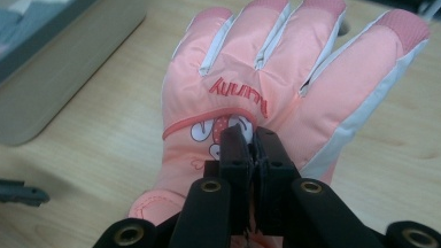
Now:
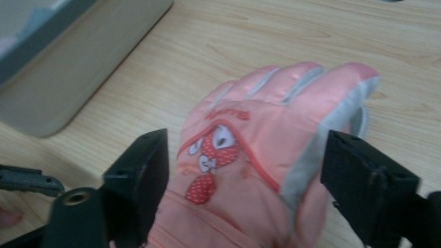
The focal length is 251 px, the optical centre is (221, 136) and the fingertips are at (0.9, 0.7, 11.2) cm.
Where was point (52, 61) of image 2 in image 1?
[32, 72]
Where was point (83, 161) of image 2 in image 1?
[59, 170]
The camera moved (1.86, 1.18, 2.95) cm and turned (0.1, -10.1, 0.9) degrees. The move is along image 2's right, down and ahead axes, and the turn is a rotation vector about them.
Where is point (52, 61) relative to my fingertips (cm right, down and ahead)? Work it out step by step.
Match in image 1: (32, 72)
Lens distortion: small
With the camera's turn undone = (32, 72) rotated by (-0.1, 10.1, -0.9) degrees = (93, 81)
Shift in x = 93 - 52 = 41 px
Pixels from centre = 93 - 221 = -128 px
Depth = (focal length × move right - pixels from centre × move ahead) / shift = (251 × 1.86 - (-128) × 2.95) / 41 = (466.86 - (-377.6)) / 41 = 844.46 / 41 = 20.6 cm
Right of the camera = (x - centre x) × depth / focal length = (52 - 221) × 20.6 / 251 = -13.9 cm
Down from the camera = (y - centre y) × depth / focal length = (61 - 136) × 20.6 / 251 = -6.2 cm
Offset = (right, down, depth) - fingertips = (-13.9, -6.2, 20.6) - (0.9, 0.7, 11.2) = (-14.8, -6.9, 9.4) cm
Between the fingers? no
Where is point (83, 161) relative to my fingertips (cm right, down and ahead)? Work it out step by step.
Match in image 1: (59, 170)
Lens distortion: small
With the camera's turn undone = (59, 170) rotated by (-0.1, 10.1, -0.9) degrees = (116, 169)
Shift in x = 116 - 83 = 33 px
Pixels from centre = 116 - 221 = -105 px
Depth = (focal length × move right - pixels from centre × move ahead) / shift = (251 × 1.86 - (-105) × 2.95) / 33 = (466.86 - (-309.75)) / 33 = 776.61 / 33 = 23.5 cm
Right of the camera = (x - centre x) × depth / focal length = (83 - 221) × 23.5 / 251 = -12.9 cm
Down from the camera = (y - centre y) × depth / focal length = (161 - 136) × 23.5 / 251 = 2.3 cm
Offset = (right, down, depth) - fingertips = (-12.9, 2.3, 23.5) - (0.9, 0.7, 11.2) = (-13.8, 1.6, 12.3) cm
Between the fingers? no
